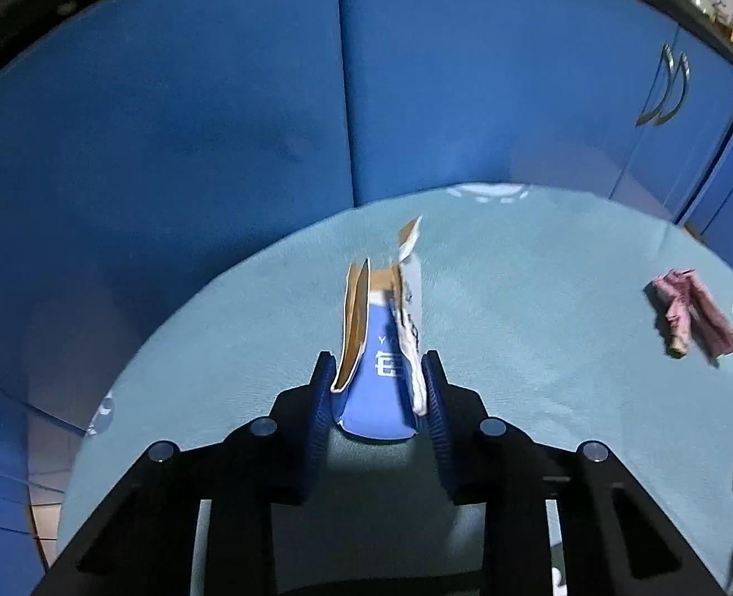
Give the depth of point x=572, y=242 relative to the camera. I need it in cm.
Approx. 18.2 cm

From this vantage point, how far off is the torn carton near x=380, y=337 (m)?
Approx. 0.132 m

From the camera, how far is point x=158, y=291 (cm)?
Approx. 19.2 cm

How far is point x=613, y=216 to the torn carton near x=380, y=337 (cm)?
Approx. 19.6 cm

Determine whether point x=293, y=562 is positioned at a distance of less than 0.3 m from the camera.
Yes

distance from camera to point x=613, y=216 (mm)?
Approx. 195 mm

